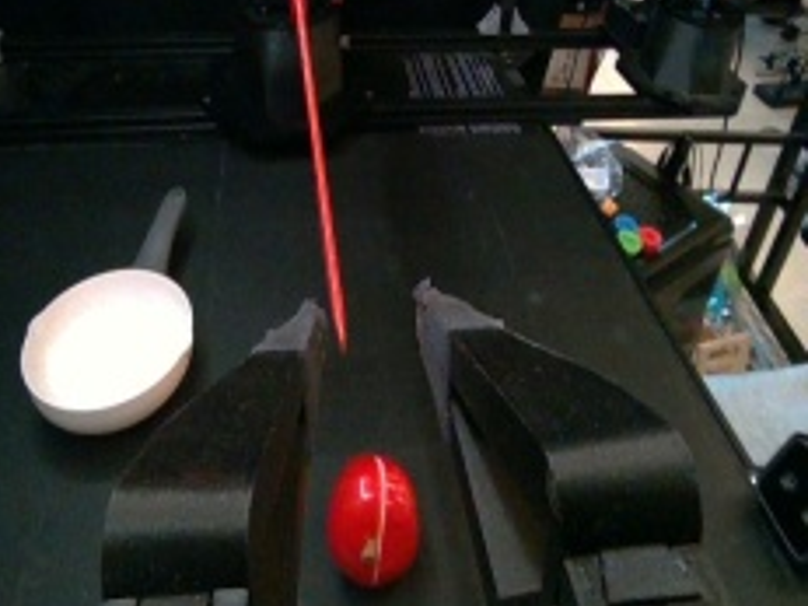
Before I do anything, I need to know how wide the red ball at (372, 516) is. Measure in centimeters. A rough figure will do. Roughly 5 cm.
Can you tell me which is farther away, the white pan at (110, 345) or the red ball at (372, 516)? The white pan.
